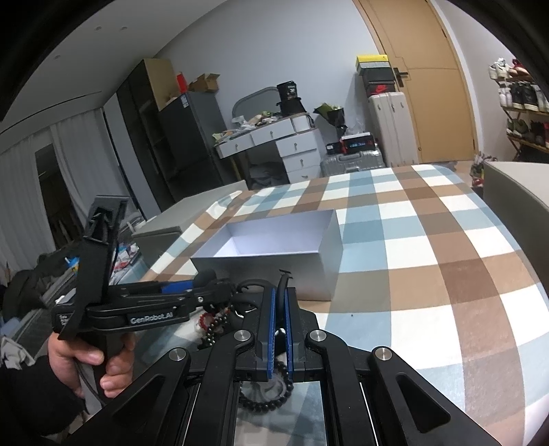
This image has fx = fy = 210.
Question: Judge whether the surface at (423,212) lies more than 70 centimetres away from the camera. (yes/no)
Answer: no

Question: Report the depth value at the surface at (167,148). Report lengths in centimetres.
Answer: Approximately 213.1 centimetres.

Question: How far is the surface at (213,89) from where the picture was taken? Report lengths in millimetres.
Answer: The depth is 1900 millimetres.

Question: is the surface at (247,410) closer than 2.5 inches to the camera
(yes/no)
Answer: no

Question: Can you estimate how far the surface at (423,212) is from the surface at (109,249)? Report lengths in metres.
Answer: Straight line: 0.408 metres.

